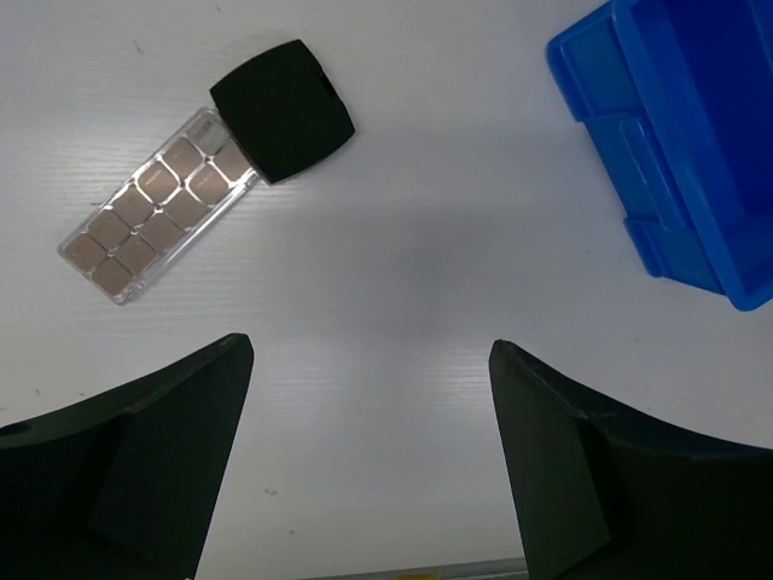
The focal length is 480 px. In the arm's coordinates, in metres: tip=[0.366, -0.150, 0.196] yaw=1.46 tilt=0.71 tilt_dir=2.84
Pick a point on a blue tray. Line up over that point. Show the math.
Blue tray: pixel (674, 63)
Going straight down, the gripper lands at: (334, 270)
Gap right in the image ~ 0.229 m
Gap up in the image ~ 0.141 m
Image right, in the arm's axes = (cos(yaw), sin(yaw)) = (cos(1.46), sin(1.46)) = (0.111, 0.994)
Image up, in the arm's axes = (-sin(yaw), cos(yaw)) = (-0.994, 0.111)
Move = gap right * image right + gap up * image up = 0.229 * (0.111, 0.994) + 0.141 * (-0.994, 0.111) = (-0.115, 0.243) m
New position = tip + move = (0.366, -0.150) + (-0.115, 0.243) = (0.251, 0.093) m
Distance to move = sqrt((-0.115)**2 + 0.243**2) = 0.269 m
Already lined up (within 0.02 m)? 0.269 >= 0.02, so no
